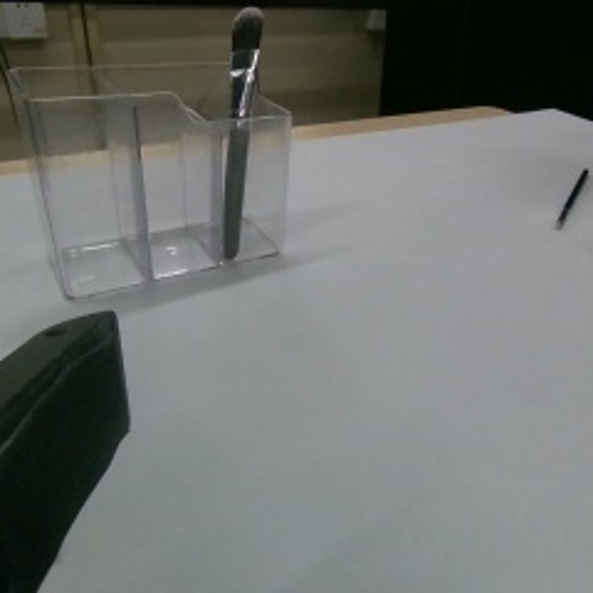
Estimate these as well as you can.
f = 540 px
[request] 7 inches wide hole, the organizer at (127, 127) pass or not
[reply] yes
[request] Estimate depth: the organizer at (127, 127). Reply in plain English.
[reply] It's about 9.4 inches away.
